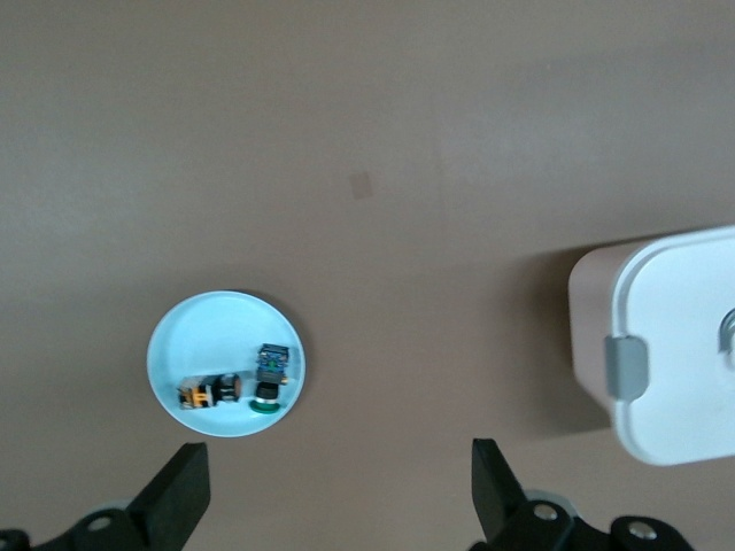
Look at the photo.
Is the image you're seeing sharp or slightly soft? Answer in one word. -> Soft
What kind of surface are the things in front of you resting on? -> A plain greyish-brown surface
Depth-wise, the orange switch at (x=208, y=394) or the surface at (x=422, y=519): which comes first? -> The orange switch at (x=208, y=394)
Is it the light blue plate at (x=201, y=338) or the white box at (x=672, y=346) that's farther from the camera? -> The light blue plate
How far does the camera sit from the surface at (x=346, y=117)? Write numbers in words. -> Five hundred twelve millimetres
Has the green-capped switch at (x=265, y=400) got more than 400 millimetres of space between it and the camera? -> Yes
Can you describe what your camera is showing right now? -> I see a light blue round plate holding two small components, one with orange and one with green parts, and a white lidded container to the right, with my dark gripper fingers at the bottom.
